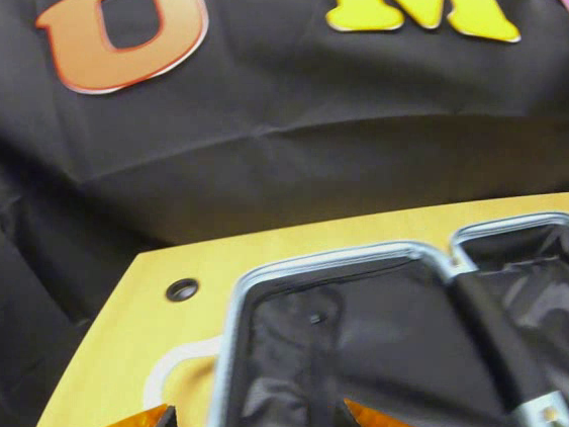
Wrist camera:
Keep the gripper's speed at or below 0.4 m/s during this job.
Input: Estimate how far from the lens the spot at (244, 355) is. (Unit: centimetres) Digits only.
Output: 23.5
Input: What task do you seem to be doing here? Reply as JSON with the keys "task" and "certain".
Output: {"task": "working with an open, black-lined case on a table", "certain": false}
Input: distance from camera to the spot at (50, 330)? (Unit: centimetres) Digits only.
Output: 46.1
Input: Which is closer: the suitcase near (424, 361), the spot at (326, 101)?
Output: suitcase near (424, 361)
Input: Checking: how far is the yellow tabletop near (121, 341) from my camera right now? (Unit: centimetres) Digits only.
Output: 31.2
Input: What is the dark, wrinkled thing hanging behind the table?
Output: It is a black sheet of material used as a backdrop.
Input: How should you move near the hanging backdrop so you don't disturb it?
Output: Move slowly and avoid snagging it.
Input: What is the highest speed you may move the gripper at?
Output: The gripper may move at no more than 0.4 m/s.
